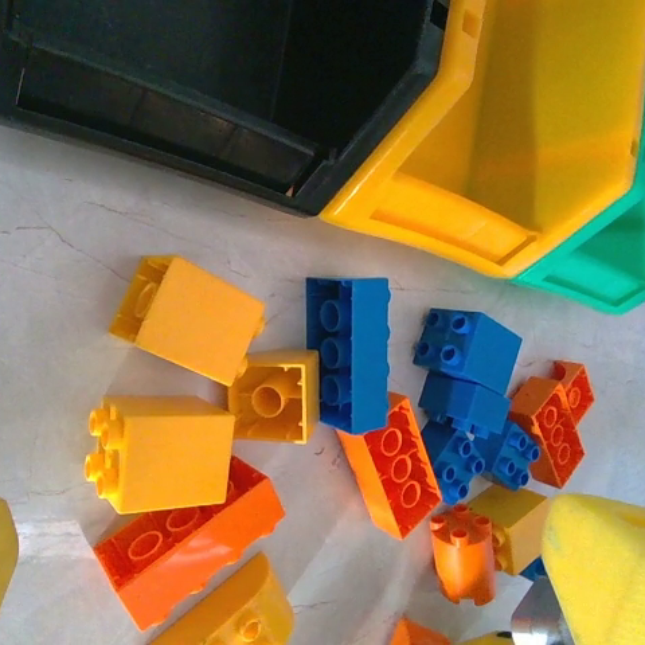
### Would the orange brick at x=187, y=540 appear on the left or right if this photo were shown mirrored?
right

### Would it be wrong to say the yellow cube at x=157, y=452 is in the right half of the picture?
yes

